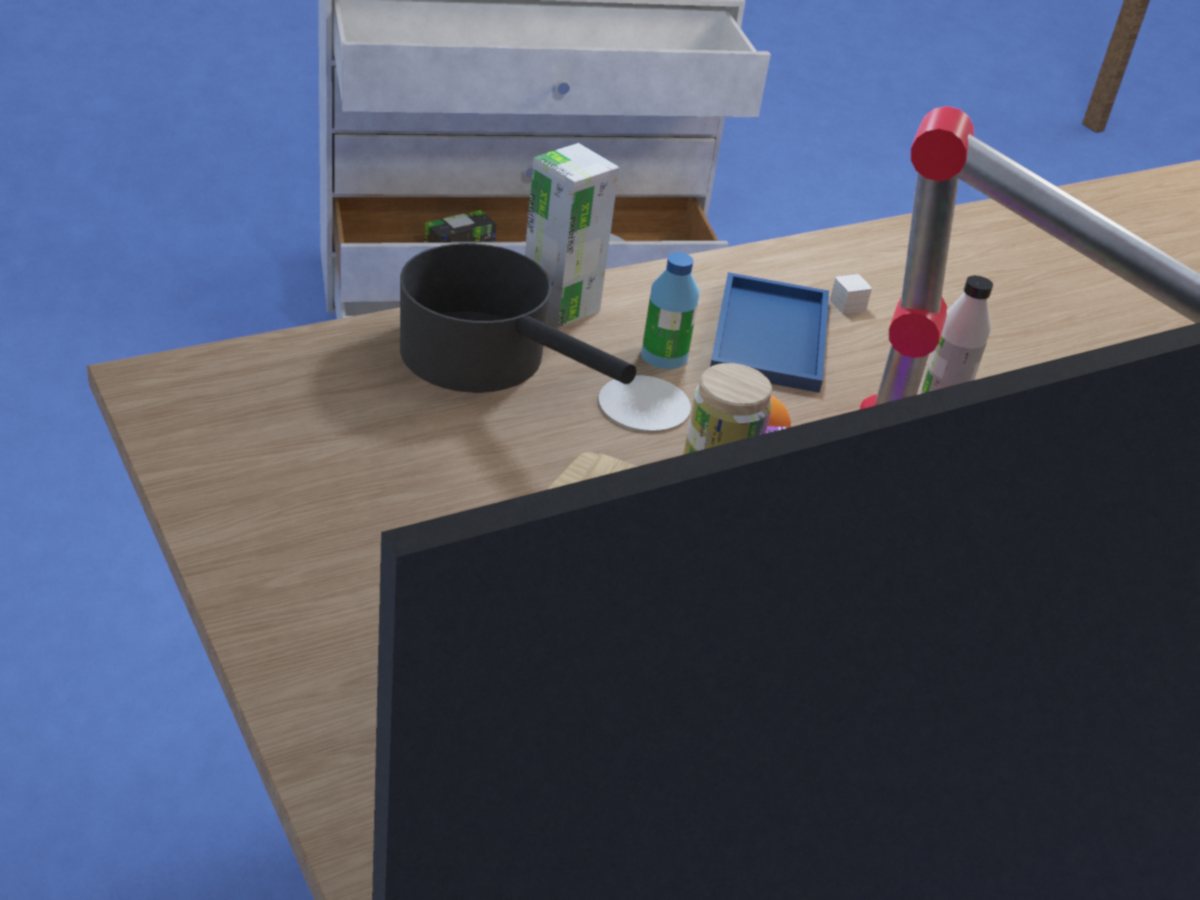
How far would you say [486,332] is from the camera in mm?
1554

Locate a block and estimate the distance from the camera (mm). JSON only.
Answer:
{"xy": [850, 294], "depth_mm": 1810}

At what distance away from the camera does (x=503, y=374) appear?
5.250 ft

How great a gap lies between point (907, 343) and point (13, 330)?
7.010 feet

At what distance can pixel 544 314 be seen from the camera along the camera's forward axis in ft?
5.262

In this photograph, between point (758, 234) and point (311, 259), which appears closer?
point (311, 259)

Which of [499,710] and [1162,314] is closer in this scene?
[499,710]

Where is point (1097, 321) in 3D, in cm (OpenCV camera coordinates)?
(65.3, -16.9, 188.5)

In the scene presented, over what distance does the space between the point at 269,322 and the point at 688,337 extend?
65.73 inches

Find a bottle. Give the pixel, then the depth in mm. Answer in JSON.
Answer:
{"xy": [671, 314], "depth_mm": 1639}

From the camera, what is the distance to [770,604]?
2.885 ft

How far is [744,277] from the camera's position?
6.030 ft

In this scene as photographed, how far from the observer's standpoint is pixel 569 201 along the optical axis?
1626mm

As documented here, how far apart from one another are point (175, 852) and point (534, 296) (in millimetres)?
986

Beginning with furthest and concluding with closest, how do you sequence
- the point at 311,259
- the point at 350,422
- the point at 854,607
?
1. the point at 311,259
2. the point at 350,422
3. the point at 854,607

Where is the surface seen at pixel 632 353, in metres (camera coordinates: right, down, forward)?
(0.039, -0.114, 1.703)

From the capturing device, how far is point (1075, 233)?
1.387 m

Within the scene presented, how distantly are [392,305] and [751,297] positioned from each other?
1524 millimetres

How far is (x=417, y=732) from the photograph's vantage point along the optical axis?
2.574 ft
